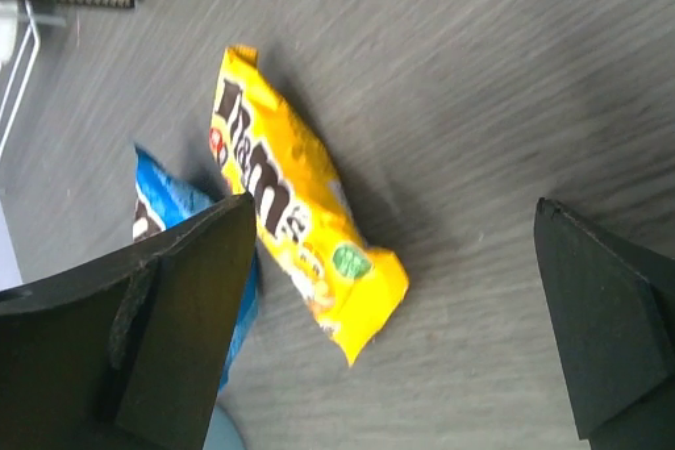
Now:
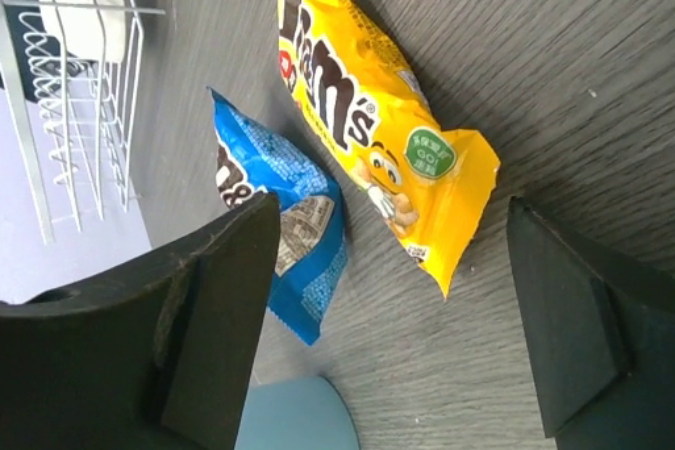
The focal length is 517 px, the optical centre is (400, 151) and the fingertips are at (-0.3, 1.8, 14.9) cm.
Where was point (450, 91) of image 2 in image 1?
[369, 199]
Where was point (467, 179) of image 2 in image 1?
[381, 288]
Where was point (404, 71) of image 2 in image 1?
[333, 181]
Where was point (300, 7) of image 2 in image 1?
[239, 100]
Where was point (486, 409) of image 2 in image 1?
out of view
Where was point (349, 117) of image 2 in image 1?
[283, 218]
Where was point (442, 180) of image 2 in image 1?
[359, 284]
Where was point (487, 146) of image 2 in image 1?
[400, 267]
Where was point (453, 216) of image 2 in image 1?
[365, 309]
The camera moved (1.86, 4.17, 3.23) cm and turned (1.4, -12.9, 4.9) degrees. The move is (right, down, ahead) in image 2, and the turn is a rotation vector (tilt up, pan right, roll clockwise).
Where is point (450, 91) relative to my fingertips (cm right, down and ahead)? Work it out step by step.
Same point in image 1: (369, 199)
Lens distortion: small
With the camera's turn undone = (369, 199) rotated by (-1.4, 12.9, -4.9) degrees = (491, 210)
Parallax in y = 210 - 91 = 119 px
Pixels from centre = 210 - 151 = 59 px
Depth = (focal length · move down - pixels from centre · move ahead) / parallax = (517 · 4.17 - 59 · 3.23) / 119 = (2155.89 - 190.57) / 119 = 1965.32 / 119 = 16.5 cm
Right of the camera = (x - centre x) · depth / focal length = (450 - 400) · 16.5 / 517 = 1.6 cm
Down from the camera = (y - centre y) · depth / focal length = (91 - 151) · 16.5 / 517 = -1.9 cm
Offset = (right, down, depth) - fingertips = (1.6, -1.9, 16.5) - (-0.3, 1.8, 14.9) = (1.9, -3.7, 1.6) cm
Between the fingers? no
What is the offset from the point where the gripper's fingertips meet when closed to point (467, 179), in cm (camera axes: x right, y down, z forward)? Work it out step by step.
Same point in image 1: (381, 288)
Lens distortion: small
With the camera's turn undone = (381, 288) rotated by (-1.4, 12.9, -4.9) degrees = (512, 301)
Parallax in y = 301 - 179 = 122 px
Pixels from centre = 301 - 151 = 150 px
Depth = (focal length · move down - pixels from centre · move ahead) / parallax = (517 · 4.17 - 150 · 3.23) / 122 = (2155.89 - 484.5) / 122 = 1671.39 / 122 = 13.7 cm
Right of the camera = (x - centre x) · depth / focal length = (467 - 400) · 13.7 / 517 = 1.8 cm
Down from the camera = (y - centre y) · depth / focal length = (179 - 151) · 13.7 / 517 = 0.7 cm
Offset = (right, down, depth) - fingertips = (1.8, 0.7, 13.7) - (-0.3, 1.8, 14.9) = (2.1, -1.1, -1.2) cm
Between the fingers? maybe
